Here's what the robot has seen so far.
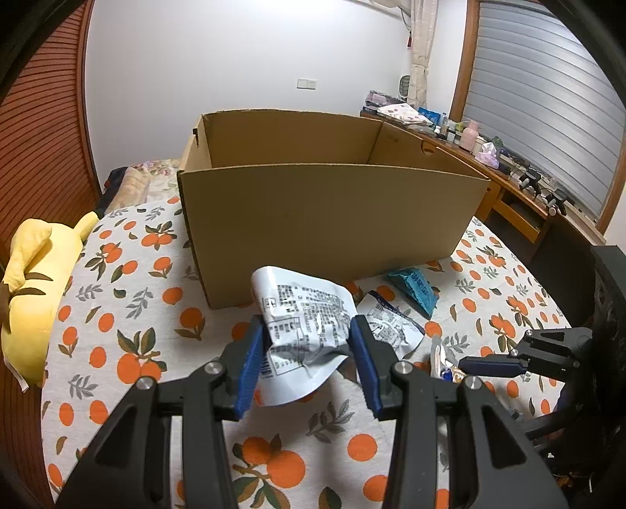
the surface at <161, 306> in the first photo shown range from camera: 18.5 centimetres
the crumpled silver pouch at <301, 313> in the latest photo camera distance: 11.1 centimetres
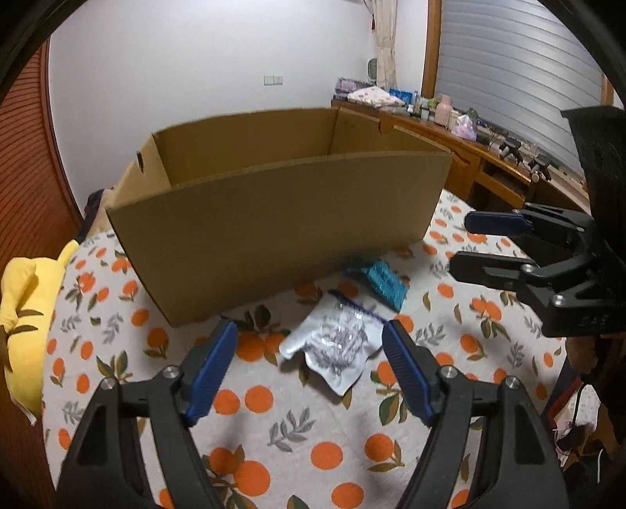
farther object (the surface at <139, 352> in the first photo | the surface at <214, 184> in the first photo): The surface at <139, 352> in the first photo
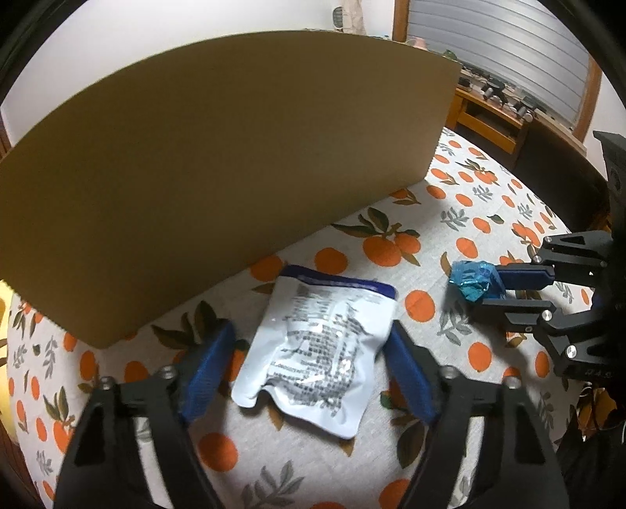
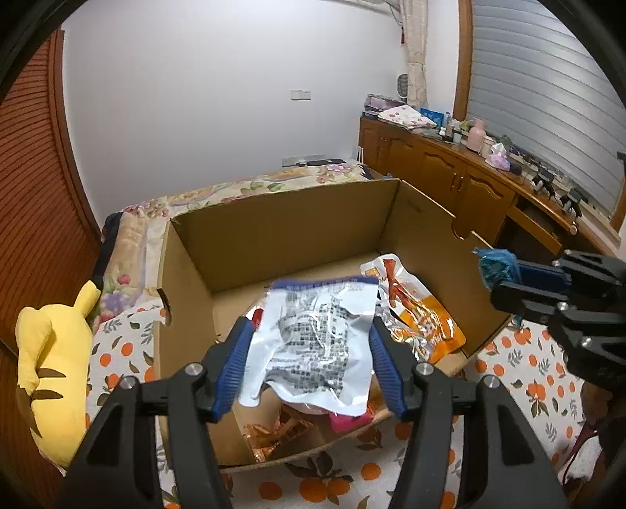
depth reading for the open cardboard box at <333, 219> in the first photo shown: 16.9 centimetres
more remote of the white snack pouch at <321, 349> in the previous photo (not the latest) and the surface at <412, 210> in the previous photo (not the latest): The surface at <412, 210> in the previous photo (not the latest)
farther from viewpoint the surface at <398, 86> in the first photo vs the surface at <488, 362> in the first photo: The surface at <398, 86> in the first photo
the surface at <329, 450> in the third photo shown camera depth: 8.6 centimetres
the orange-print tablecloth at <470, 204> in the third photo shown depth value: 19.4 centimetres
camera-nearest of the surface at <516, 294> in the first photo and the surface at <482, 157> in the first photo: The surface at <516, 294> in the first photo
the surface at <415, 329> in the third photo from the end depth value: 19.7 centimetres
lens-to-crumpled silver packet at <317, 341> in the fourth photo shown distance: 10.4 centimetres
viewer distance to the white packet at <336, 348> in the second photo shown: 16.5 centimetres
